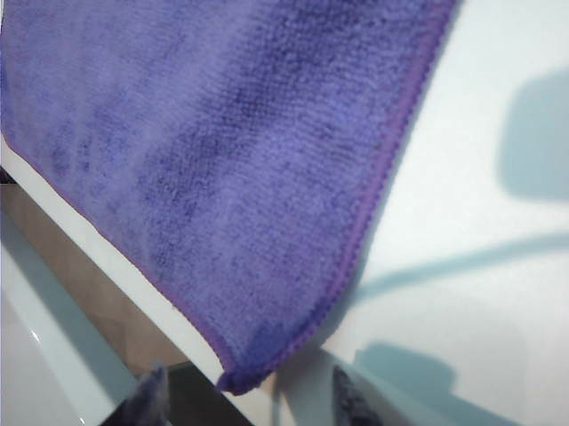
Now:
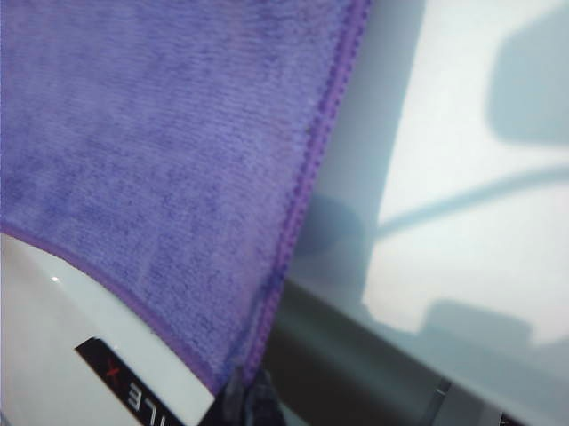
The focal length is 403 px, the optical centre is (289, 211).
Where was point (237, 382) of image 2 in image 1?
on the gripper
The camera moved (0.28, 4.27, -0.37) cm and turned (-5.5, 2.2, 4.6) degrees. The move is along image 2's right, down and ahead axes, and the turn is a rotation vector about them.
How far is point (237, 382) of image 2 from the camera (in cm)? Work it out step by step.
Same point in image 1: it moves with the camera, so can't triangulate
Depth ~ 8.8 cm
